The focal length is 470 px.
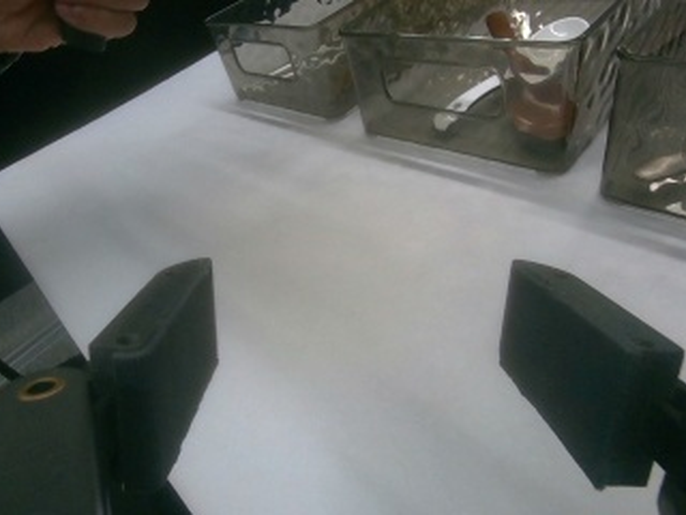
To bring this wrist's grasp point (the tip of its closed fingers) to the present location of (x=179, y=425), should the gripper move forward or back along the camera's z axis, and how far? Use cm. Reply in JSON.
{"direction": "back", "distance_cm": 3.6}

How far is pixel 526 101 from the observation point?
24.9 centimetres

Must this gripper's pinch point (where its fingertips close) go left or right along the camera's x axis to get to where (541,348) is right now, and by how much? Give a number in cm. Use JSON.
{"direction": "right", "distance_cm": 3.5}

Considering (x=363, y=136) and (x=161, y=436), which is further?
(x=363, y=136)

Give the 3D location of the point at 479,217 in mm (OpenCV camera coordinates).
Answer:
(75, -22, 263)

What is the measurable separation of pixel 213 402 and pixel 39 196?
0.32 meters

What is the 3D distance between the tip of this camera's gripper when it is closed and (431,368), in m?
0.11

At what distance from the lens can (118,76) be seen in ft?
3.64

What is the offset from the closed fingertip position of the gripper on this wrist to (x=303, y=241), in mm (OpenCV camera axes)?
(-27, -16, 171)

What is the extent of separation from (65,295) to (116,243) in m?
0.05

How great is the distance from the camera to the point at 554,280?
0.09 meters

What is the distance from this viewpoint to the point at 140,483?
0.07m

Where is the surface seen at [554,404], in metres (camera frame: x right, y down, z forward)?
(0.038, 0.027, 0.086)

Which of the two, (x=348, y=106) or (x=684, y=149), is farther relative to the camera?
(x=348, y=106)

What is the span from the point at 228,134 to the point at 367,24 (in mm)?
152

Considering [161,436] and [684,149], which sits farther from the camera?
[684,149]

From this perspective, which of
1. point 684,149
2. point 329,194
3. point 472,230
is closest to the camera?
point 684,149

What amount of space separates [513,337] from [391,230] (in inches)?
7.00

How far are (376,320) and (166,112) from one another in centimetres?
37.9

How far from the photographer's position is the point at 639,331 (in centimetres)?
7.3

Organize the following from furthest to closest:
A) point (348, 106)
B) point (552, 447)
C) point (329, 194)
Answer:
1. point (348, 106)
2. point (329, 194)
3. point (552, 447)

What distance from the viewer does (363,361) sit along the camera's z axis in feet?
0.70

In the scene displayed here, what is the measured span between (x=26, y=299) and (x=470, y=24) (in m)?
1.49

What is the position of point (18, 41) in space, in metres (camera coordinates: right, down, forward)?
(-0.184, -0.122, 0.252)

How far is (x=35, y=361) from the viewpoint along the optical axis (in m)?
1.19

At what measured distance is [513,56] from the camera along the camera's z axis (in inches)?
9.34

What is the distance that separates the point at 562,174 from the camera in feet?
0.89
